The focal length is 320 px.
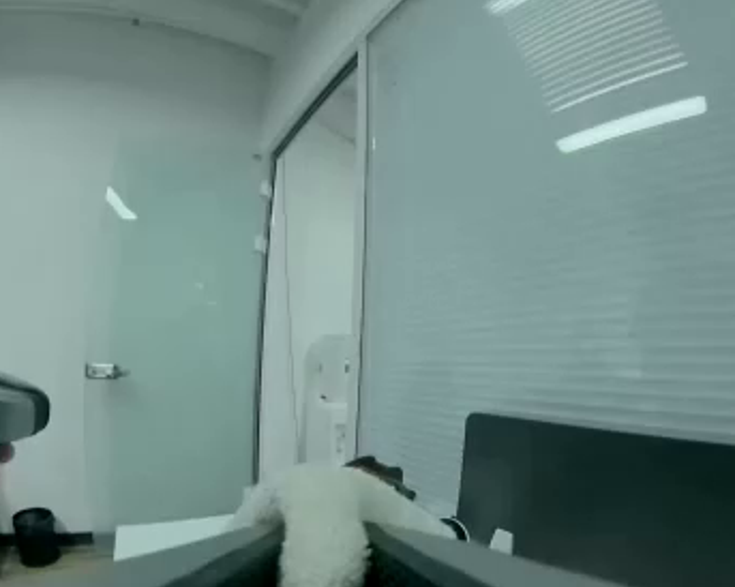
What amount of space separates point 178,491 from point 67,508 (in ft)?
2.148

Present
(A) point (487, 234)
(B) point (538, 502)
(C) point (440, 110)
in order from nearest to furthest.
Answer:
(B) point (538, 502), (A) point (487, 234), (C) point (440, 110)

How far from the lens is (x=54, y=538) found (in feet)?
2.995

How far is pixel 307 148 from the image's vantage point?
1.876 meters

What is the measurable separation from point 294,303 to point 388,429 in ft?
4.101

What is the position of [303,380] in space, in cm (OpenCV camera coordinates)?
(-38.1, 51.3, 184.7)

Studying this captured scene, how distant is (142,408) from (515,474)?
1.706 m

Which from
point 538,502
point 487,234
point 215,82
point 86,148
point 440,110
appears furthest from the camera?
point 215,82

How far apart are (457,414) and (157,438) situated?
1.567m

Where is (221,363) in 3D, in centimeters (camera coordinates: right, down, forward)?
(-79.5, 36.2, 161.7)

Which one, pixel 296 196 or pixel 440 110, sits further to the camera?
pixel 296 196

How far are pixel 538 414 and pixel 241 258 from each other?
1685mm

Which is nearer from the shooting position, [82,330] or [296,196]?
[82,330]

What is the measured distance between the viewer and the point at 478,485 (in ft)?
1.696

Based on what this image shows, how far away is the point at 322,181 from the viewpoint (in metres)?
1.891

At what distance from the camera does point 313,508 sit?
7.8 cm

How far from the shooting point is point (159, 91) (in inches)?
67.64

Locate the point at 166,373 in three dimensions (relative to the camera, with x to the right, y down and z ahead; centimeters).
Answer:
(-105.9, 39.0, 146.0)

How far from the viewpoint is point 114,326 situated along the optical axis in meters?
1.376

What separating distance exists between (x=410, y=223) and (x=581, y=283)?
0.463 meters

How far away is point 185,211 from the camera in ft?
5.510

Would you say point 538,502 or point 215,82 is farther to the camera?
point 215,82

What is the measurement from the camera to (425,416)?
0.702m
